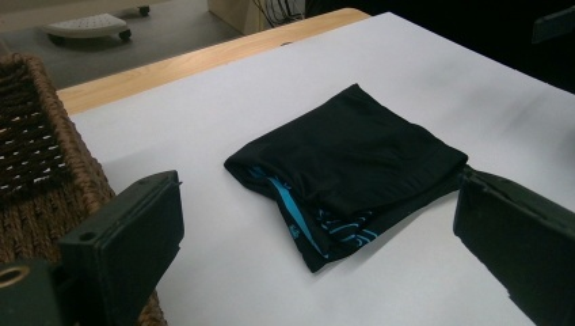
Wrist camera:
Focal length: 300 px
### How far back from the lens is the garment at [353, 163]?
About 294 millimetres.

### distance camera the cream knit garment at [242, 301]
This photo doesn't show any cream knit garment.

